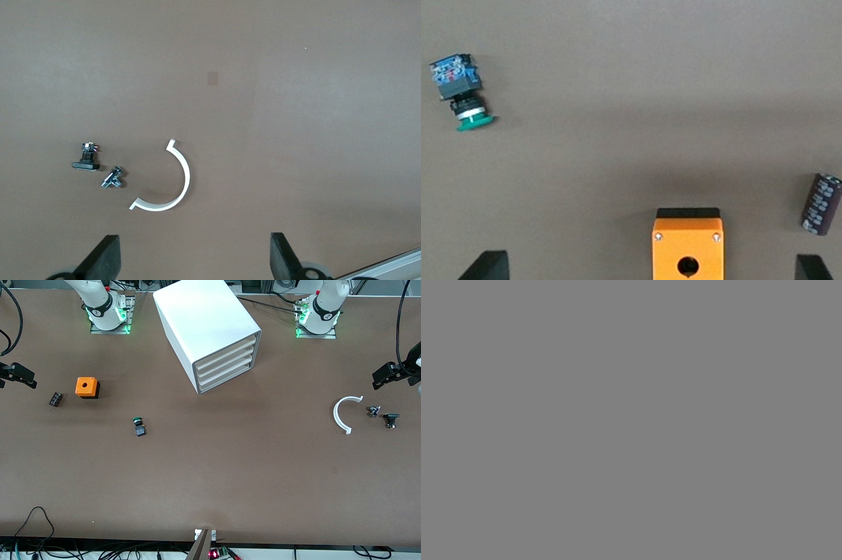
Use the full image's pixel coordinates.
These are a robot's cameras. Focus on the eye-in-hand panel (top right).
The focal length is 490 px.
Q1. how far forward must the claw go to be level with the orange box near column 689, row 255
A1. It's 31.8 cm.

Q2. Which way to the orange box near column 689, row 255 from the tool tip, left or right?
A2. Looks like right.

